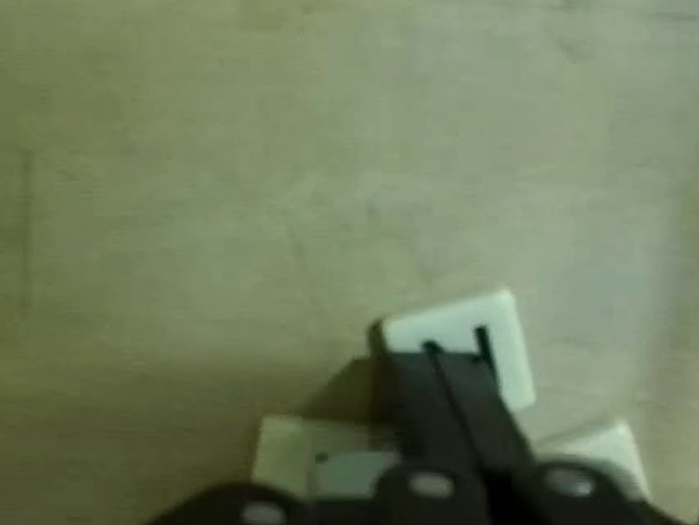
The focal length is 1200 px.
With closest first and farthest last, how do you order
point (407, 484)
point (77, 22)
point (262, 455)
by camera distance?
point (407, 484) → point (77, 22) → point (262, 455)

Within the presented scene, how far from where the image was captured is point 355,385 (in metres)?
0.176

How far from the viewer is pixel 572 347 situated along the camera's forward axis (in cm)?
17.9

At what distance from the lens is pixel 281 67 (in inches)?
6.24

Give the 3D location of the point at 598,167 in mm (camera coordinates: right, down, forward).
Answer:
(34, -13, 171)

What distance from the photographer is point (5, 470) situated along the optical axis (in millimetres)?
171

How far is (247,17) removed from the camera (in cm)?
15.6

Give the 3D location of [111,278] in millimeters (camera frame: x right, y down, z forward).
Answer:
(-33, 2, 164)

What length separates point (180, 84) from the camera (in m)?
0.157

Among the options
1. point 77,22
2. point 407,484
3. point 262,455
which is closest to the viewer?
point 407,484

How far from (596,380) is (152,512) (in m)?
0.069

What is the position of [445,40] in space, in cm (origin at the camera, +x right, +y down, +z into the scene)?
(1.2, -2.9, 16.1)

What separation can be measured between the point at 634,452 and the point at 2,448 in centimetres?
9.4

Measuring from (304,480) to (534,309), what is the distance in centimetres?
4.1

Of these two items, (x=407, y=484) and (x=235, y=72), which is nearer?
(x=407, y=484)

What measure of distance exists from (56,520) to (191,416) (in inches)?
1.05

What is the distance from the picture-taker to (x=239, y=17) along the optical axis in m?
0.156

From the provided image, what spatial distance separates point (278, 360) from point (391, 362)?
1.8 cm

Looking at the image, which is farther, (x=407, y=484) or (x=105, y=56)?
(x=105, y=56)

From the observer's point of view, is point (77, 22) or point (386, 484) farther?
point (77, 22)

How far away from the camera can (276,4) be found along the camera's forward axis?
0.156 meters

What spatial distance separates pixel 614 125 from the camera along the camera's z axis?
6.66 inches
